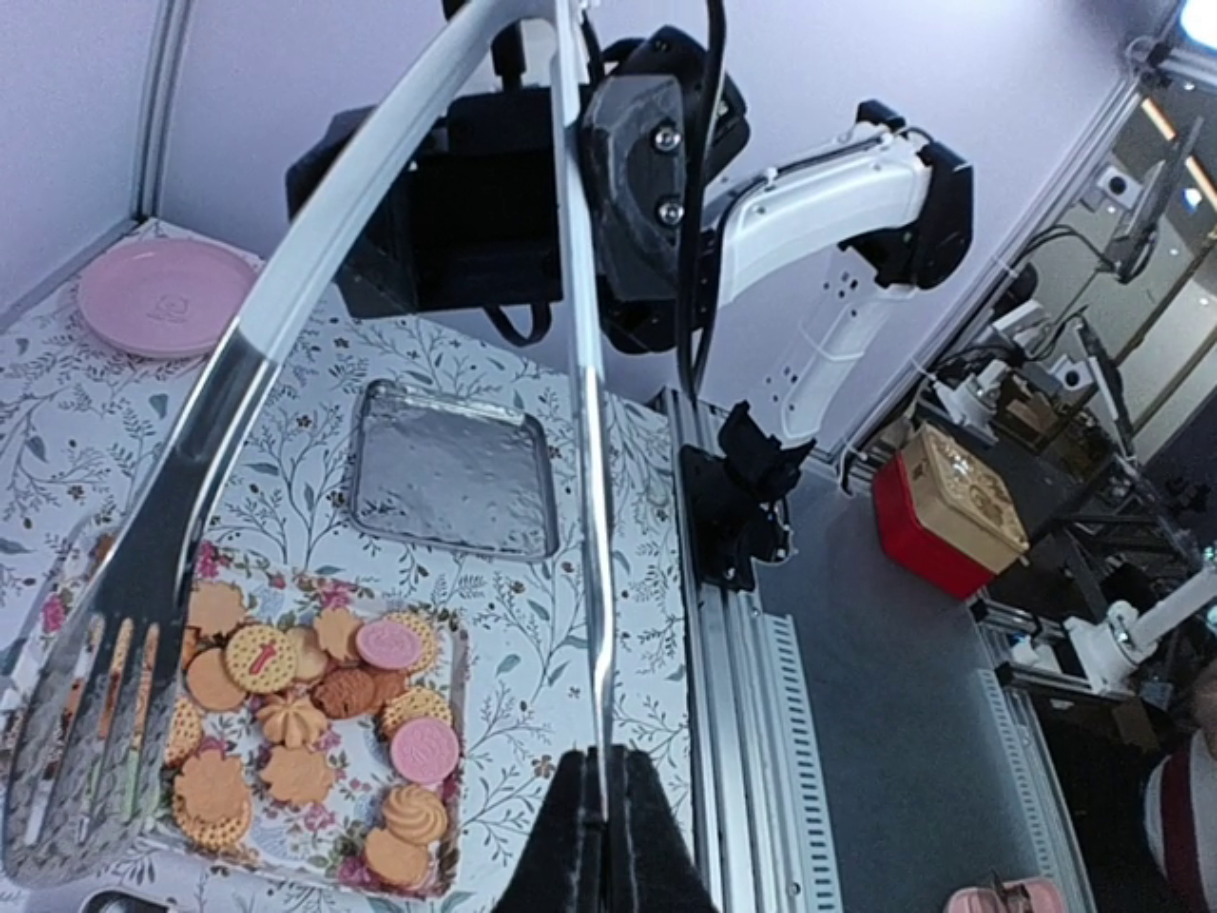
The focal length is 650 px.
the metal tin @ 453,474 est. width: 187mm.
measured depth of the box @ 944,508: 756mm.
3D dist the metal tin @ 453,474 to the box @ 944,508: 605mm.
